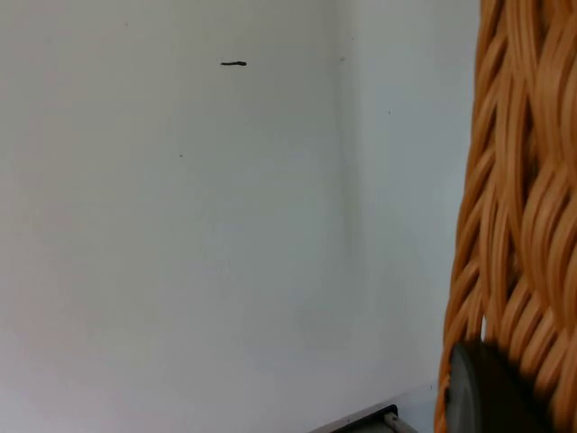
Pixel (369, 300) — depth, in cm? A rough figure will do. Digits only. 38
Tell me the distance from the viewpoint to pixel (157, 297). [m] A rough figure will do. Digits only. 0.31
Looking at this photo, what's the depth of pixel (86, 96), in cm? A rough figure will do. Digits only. 27
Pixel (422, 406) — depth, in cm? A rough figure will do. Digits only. 42
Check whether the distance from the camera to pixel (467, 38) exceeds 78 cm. No.
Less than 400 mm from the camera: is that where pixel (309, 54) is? Yes.
